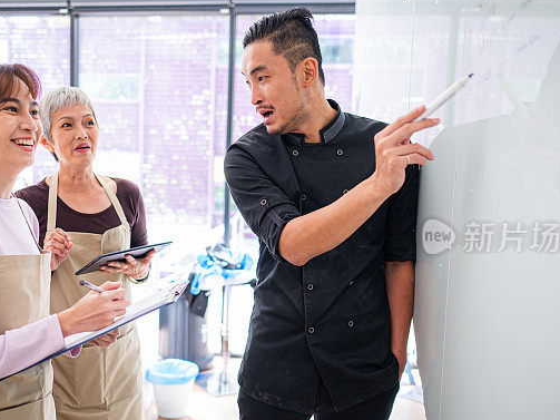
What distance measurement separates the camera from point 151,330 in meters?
3.79

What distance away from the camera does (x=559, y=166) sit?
29.1 inches

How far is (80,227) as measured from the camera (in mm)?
1856

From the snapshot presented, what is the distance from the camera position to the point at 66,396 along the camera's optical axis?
1.74m

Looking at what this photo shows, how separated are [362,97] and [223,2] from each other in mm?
1973

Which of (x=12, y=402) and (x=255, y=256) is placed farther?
(x=255, y=256)

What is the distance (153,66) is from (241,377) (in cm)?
346

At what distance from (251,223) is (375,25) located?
1.25 m

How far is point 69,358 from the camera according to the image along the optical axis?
1.71m

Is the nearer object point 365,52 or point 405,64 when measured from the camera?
point 405,64

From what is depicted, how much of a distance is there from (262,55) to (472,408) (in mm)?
923

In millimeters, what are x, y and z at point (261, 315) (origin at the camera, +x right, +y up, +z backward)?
(-50, -273, -1419)

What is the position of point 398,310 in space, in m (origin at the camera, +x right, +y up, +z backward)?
(0.30, -0.26, -1.46)

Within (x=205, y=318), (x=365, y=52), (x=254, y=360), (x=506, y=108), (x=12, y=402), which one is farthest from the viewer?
(x=205, y=318)

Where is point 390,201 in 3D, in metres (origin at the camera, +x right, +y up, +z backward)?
(0.27, 0.02, -1.41)

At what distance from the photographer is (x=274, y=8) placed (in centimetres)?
410

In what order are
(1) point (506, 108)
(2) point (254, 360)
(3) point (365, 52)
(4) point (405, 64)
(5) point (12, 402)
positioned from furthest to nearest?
(3) point (365, 52)
(4) point (405, 64)
(2) point (254, 360)
(5) point (12, 402)
(1) point (506, 108)

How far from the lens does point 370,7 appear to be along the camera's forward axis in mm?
2478

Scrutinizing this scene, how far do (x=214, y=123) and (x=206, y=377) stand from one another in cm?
194

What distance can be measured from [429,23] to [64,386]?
4.97 feet

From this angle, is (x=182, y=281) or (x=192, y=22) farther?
(x=192, y=22)

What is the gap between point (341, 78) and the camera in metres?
4.35

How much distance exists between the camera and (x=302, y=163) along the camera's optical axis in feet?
4.61
